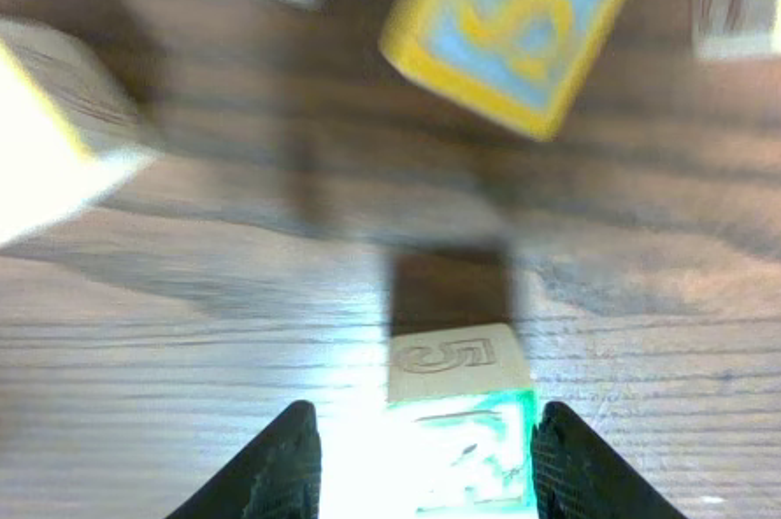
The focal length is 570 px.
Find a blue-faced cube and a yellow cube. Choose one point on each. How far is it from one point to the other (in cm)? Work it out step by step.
Blue-faced cube: at (458, 390), depth ≈ 10.9 cm
Yellow cube: at (2, 134), depth ≈ 9.2 cm
Gap across the image ≈ 8.8 cm
Depth gap = 10.9 - 9.2 = 1.7 cm
Straight-line distance = sqrt(gap across the image^2 + depth gap^2) = sqrt(8.8^2 + 1.7^2) = 9.0 cm
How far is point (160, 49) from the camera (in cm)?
11.8
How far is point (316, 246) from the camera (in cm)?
12.9
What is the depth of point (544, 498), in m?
0.09
